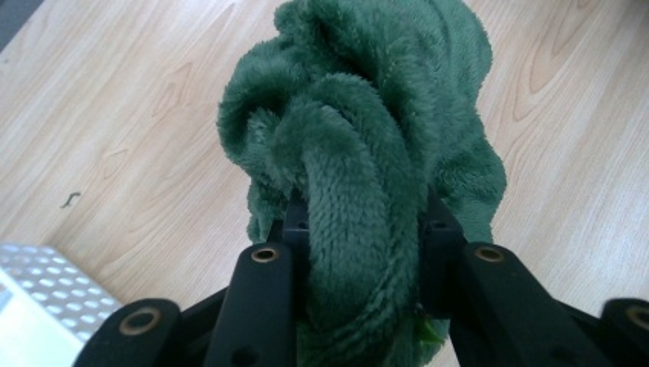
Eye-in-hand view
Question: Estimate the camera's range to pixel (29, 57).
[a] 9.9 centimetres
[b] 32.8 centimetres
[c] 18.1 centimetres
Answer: [b] 32.8 centimetres

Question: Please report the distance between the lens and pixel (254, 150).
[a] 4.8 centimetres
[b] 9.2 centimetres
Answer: [b] 9.2 centimetres

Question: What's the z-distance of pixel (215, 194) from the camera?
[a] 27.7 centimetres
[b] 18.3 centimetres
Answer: [a] 27.7 centimetres

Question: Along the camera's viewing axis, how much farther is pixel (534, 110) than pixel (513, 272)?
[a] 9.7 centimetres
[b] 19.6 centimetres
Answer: [b] 19.6 centimetres

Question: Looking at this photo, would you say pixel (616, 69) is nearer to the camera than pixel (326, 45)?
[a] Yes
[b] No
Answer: [b] No

